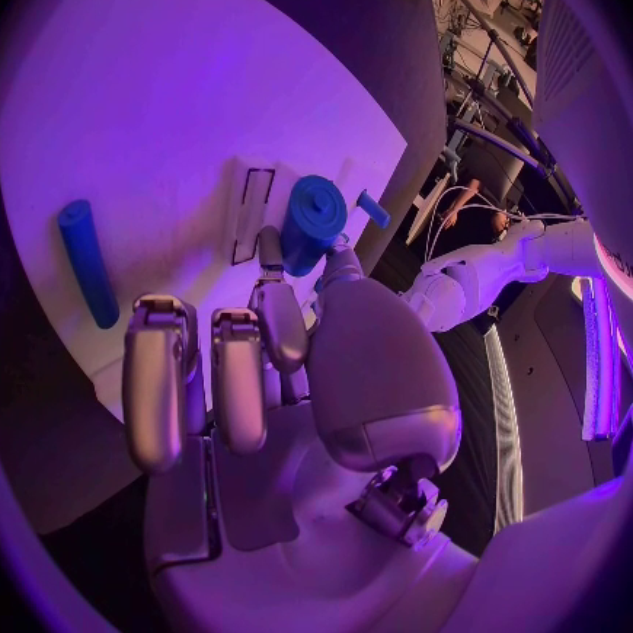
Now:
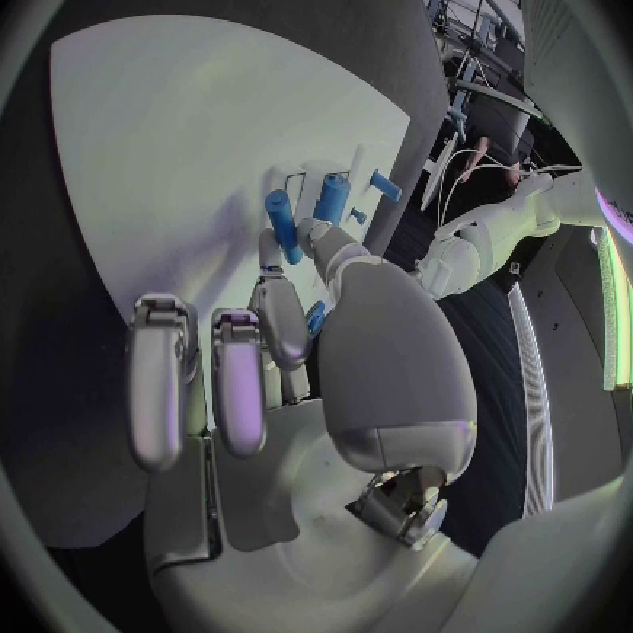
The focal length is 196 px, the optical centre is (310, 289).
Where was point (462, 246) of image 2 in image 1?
[447, 284]
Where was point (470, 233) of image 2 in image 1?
[457, 271]
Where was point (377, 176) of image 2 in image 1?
[365, 198]
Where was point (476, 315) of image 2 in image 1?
[452, 353]
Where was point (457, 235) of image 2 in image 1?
[444, 271]
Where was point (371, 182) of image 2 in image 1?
[358, 203]
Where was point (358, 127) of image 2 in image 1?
[349, 136]
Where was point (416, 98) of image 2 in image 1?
[416, 124]
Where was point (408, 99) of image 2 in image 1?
[407, 123]
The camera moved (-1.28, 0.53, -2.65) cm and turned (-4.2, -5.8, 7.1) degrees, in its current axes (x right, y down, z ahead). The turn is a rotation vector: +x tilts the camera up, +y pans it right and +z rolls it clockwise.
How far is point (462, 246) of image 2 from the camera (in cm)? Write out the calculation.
Same point in image 1: (447, 284)
Lens distortion: too large to triangulate
Estimated depth ≈ 30.6 cm
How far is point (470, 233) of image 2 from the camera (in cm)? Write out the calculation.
Same point in image 1: (457, 271)
Lens distortion: too large to triangulate
Estimated depth ≈ 31.2 cm
